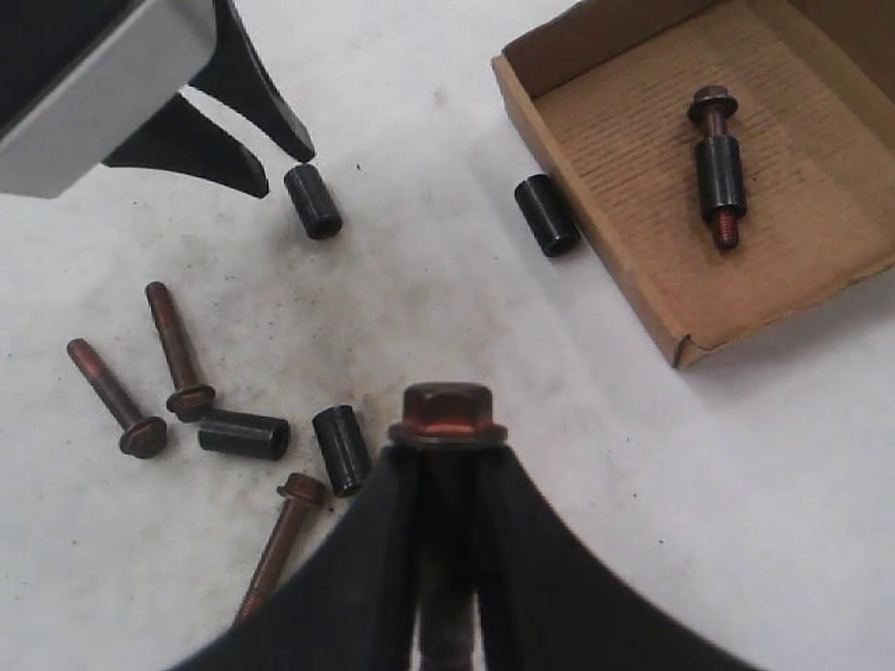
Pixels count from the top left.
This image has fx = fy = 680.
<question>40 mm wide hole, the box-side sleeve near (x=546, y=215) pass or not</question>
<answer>Yes</answer>
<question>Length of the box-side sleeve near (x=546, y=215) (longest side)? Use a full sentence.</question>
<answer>Based on the photo, the length of the box-side sleeve near (x=546, y=215) is estimated at 38 mm.</answer>
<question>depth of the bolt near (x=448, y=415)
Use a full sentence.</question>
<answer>Looking through the camera, the bolt near (x=448, y=415) is about 111 mm away.</answer>
